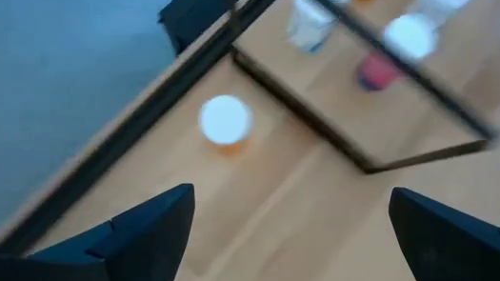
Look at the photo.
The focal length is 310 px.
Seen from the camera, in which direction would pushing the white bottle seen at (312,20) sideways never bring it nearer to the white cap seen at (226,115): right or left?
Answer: Right
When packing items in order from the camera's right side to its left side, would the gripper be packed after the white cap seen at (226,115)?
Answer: No
